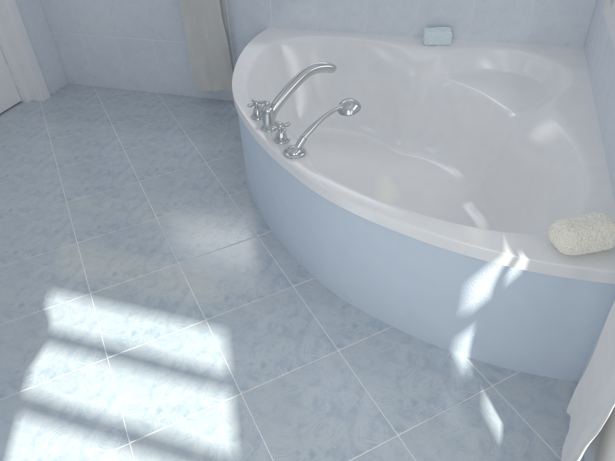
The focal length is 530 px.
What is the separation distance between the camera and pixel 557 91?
2.17m

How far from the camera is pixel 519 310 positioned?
147cm

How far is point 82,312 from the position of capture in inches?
74.0

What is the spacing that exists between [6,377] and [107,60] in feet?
7.33

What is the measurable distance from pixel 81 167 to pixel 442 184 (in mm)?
1756

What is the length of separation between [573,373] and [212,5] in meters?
2.38

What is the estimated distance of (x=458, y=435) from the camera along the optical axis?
1457mm

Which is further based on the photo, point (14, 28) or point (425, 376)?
point (14, 28)

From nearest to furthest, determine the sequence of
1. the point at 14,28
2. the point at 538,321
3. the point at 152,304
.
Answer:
the point at 538,321
the point at 152,304
the point at 14,28

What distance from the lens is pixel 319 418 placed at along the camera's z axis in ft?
4.97

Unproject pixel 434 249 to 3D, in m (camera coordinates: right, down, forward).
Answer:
(0.35, 0.05, 1.48)

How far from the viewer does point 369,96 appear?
8.80 ft

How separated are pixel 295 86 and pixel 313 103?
912 millimetres

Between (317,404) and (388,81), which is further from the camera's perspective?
(388,81)

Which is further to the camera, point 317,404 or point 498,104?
point 498,104

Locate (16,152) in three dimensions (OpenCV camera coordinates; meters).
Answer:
(-1.53, -0.41, 2.81)

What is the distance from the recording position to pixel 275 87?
2660mm

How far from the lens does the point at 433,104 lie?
2.49 metres

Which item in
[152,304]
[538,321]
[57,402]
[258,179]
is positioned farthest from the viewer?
[258,179]

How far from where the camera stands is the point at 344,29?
8.90 ft

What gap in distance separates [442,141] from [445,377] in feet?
4.11

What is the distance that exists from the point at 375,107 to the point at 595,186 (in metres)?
1.31

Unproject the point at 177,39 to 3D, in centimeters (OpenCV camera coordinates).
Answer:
(-74, -110, 305)
